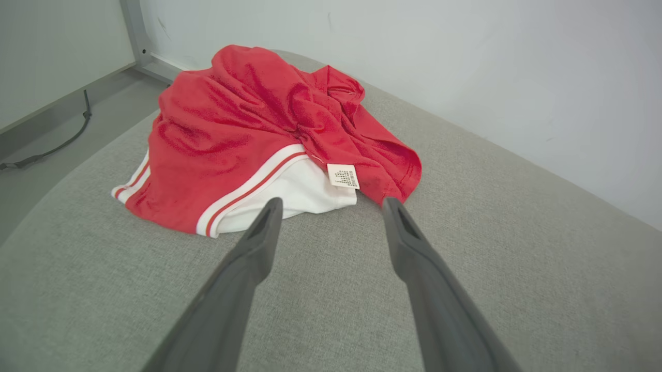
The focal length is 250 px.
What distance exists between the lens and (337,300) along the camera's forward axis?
20.0 centimetres

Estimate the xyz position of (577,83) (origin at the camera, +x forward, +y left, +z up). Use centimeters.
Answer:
(46.6, -48.6, 18.4)

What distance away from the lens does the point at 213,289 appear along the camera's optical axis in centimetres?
6.6

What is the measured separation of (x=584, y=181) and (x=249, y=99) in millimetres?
789

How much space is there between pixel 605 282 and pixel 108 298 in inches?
19.84

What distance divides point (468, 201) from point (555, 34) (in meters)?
0.396

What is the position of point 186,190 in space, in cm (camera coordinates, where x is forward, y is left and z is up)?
(20.8, 11.6, -1.0)

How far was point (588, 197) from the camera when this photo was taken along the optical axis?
0.425 m

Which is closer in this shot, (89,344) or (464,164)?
(89,344)

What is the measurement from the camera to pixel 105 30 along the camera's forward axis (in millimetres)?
611

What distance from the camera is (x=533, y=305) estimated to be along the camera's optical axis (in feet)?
0.777

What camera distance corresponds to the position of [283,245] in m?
0.213

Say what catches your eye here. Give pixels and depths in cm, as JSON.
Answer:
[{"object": "garment", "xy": [249, 129], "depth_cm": 21.9}]

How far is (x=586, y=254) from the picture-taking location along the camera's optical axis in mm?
304

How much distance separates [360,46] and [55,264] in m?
0.578

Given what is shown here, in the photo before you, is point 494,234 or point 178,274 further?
point 494,234

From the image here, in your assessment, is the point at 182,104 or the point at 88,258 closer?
the point at 88,258

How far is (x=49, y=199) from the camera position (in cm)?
20.2
